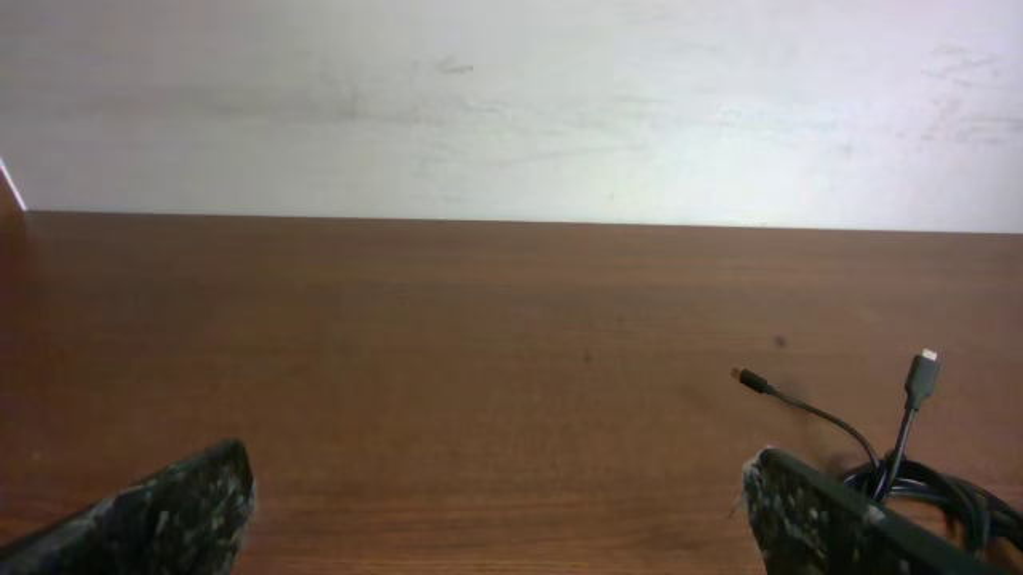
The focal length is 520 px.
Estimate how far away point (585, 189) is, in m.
0.613
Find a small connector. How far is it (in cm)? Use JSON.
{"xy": [921, 377], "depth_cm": 30.0}
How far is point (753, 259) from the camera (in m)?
0.560
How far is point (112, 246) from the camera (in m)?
0.529
